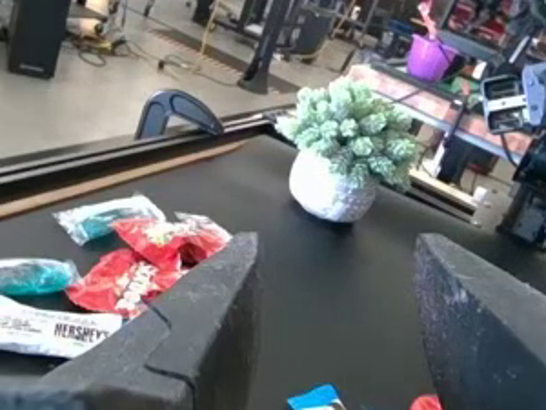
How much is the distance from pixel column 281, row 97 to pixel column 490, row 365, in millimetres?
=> approximately 4799 mm
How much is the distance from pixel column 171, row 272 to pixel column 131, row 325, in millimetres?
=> approximately 361 mm
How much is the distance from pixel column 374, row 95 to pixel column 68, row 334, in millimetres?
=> approximately 400 mm
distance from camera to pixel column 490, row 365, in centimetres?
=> approximately 7.6 cm
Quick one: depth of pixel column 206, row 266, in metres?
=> approximately 0.089 m
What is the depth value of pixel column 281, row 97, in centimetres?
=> approximately 478.9 cm
